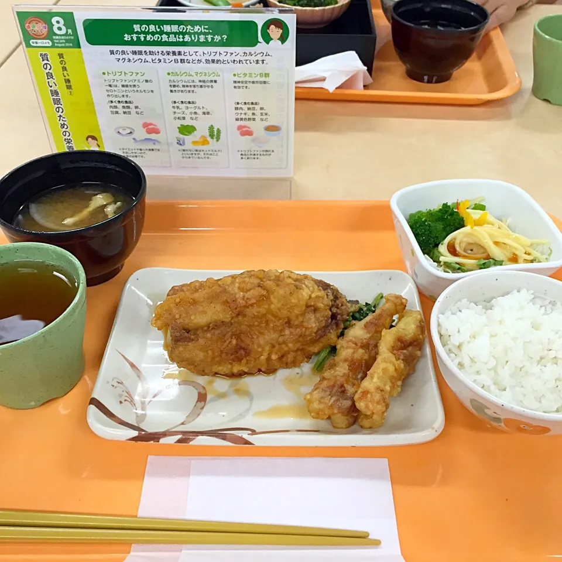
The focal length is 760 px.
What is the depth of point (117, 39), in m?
0.499
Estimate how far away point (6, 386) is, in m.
0.440
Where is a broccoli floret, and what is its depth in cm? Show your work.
Position in the image: (434, 225)
Edge pixels: (415, 236), (458, 213)
Apparent span = √((458 − 415)² + (236 − 213)²) = 49 px
Actual span ≈ 3.4 cm
Depth = focal length × actual span / apparent span = 760 × 3.4 / 49 = 52.7 cm
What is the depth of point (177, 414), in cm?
46.0
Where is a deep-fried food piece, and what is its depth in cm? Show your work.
Position in the image: (250, 322)
Edge pixels: (155, 327), (348, 311)
Apparent span = √((348 − 155)² + (327 − 311)²) = 194 px
Actual span ≈ 12.2 cm
Depth = focal length × actual span / apparent span = 760 × 12.2 / 194 = 47.8 cm
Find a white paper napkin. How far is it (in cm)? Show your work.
Position in the image: (333, 72)
Edge pixels: (294, 75), (366, 71)
Apparent span = √((366 − 294)² + (75 − 71)²) = 72 px
Actual span ≈ 6.4 cm
Depth = focal length × actual span / apparent span = 760 × 6.4 / 72 = 67.6 cm
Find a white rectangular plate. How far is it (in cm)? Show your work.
Position in the image: (239, 399)
Edge pixels: (99, 376), (438, 390)
Apparent span = √((438 − 99)² + (390 − 376)²) = 339 px
Actual span ≈ 20.9 cm
Depth = focal length × actual span / apparent span = 760 × 20.9 / 339 = 46.9 cm
